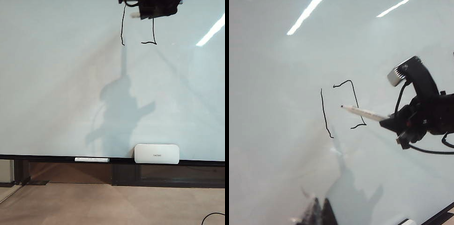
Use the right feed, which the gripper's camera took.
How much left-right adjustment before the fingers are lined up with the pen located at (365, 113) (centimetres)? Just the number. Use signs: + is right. 5.4
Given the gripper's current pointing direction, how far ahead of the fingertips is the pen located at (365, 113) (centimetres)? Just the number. 34.6
